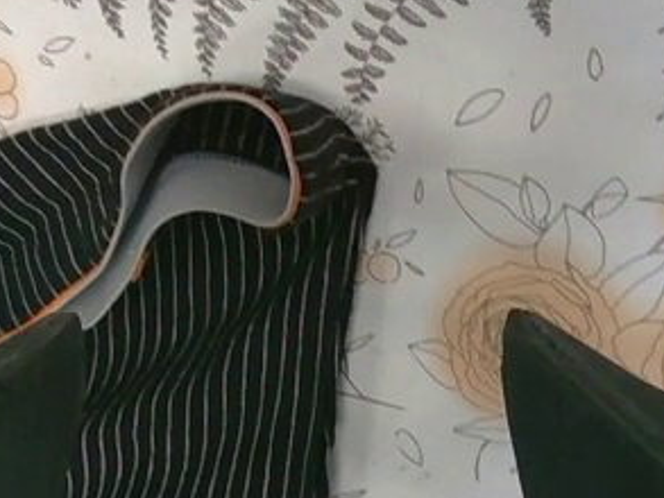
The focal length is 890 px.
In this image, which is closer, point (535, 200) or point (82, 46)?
point (535, 200)

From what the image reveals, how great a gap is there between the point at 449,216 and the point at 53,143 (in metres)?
0.104

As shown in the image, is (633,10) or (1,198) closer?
(633,10)

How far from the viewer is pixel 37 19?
0.741 feet

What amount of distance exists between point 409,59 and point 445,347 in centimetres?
7.1

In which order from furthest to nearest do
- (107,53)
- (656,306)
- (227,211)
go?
1. (107,53)
2. (656,306)
3. (227,211)

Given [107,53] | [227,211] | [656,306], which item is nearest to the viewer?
[227,211]

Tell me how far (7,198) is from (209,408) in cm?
7.7

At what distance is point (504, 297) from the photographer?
0.213m

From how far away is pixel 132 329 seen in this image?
23.8 cm

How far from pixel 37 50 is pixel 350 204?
9.3 cm

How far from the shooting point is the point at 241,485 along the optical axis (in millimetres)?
229

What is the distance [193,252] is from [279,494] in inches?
2.58

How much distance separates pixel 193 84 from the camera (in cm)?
21.7

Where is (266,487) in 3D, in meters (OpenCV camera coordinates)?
(-0.017, 0.061, 0.228)

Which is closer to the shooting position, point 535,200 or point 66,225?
point 535,200

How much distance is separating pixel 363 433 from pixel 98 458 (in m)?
0.073

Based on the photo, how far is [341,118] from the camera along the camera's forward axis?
8.11 inches

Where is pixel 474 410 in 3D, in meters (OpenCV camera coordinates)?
(0.035, 0.040, 0.224)

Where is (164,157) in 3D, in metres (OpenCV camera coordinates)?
(-0.038, -0.021, 0.203)

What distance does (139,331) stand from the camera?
23.8 centimetres

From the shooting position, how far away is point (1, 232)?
237mm

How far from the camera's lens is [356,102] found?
0.208 m
